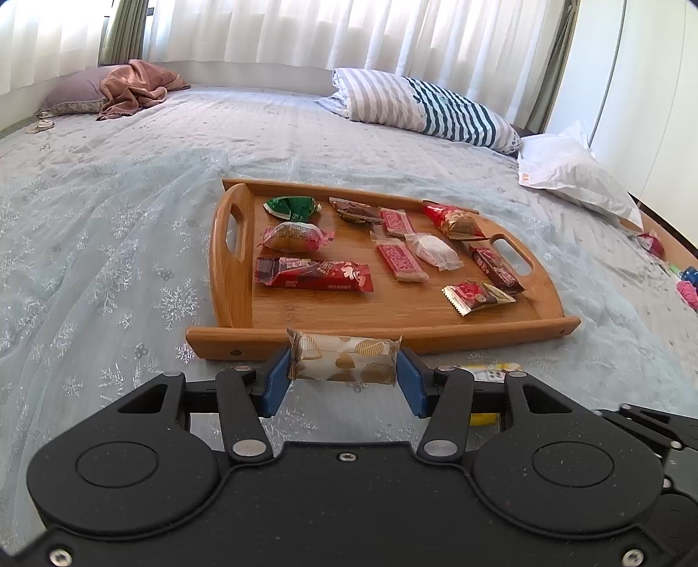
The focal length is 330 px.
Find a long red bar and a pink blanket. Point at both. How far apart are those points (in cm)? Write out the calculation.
Long red bar: pixel (314, 274), depth ≈ 26.1 cm
Pink blanket: pixel (135, 87), depth ≈ 76.2 cm
Offset in the image plane ≈ 90.2 cm
Depth offset = 76.2 - 26.1 = 50.1 cm
Distance = √(offset in the image plane² + depth offset²) = √(90.2² + 50.1²) = 103.2 cm
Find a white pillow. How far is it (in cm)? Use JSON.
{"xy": [572, 175], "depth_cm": 84.7}
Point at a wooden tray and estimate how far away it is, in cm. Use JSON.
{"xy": [436, 339], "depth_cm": 23.0}
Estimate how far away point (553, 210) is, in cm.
76.0
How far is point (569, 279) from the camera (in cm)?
41.4
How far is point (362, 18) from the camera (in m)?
1.214
